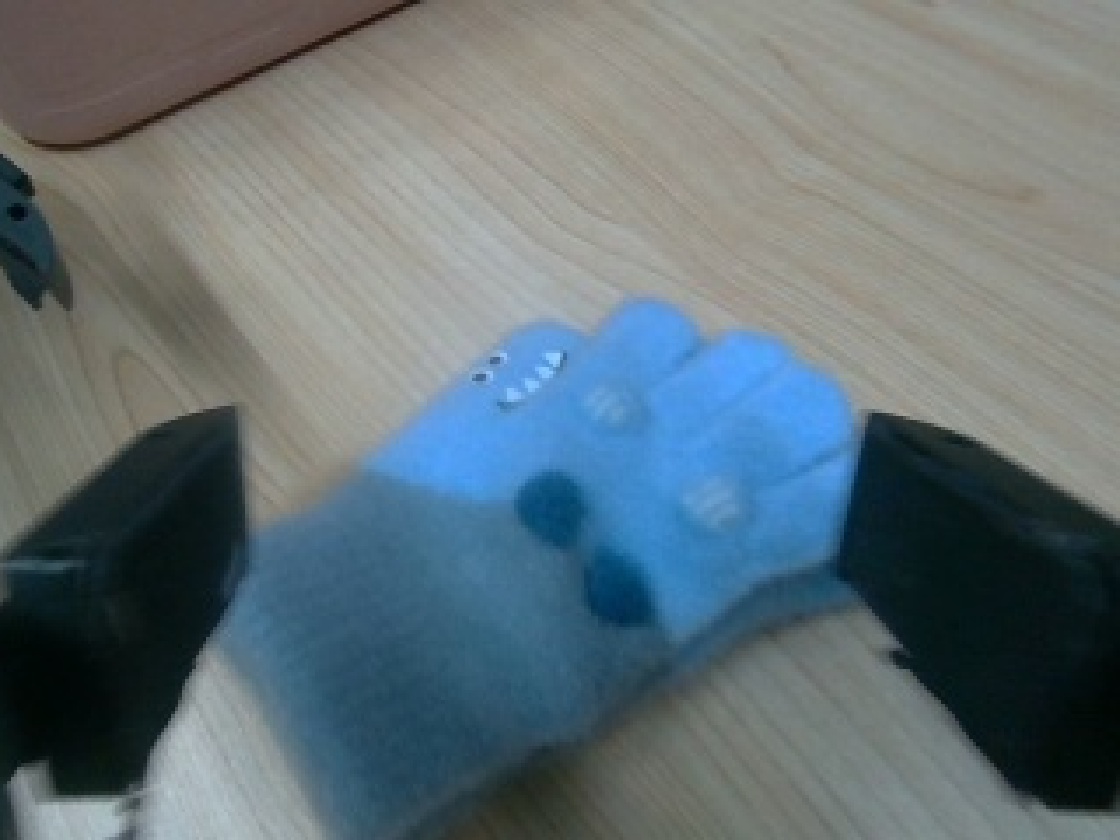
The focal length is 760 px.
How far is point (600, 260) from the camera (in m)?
0.21
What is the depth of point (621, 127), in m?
0.23
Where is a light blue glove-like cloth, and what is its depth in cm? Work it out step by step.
Pixel: (589, 519)
Edge pixels: (264, 700), (832, 381)
Span in pixels = sqrt((832 - 264)**2 + (700 - 381)**2) = 651 px
Real span ~ 12.8 cm
Distance from the camera = focal length * real span / span in pixels = 760 * 12.8 / 651 = 14.9 cm
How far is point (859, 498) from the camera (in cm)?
8.8
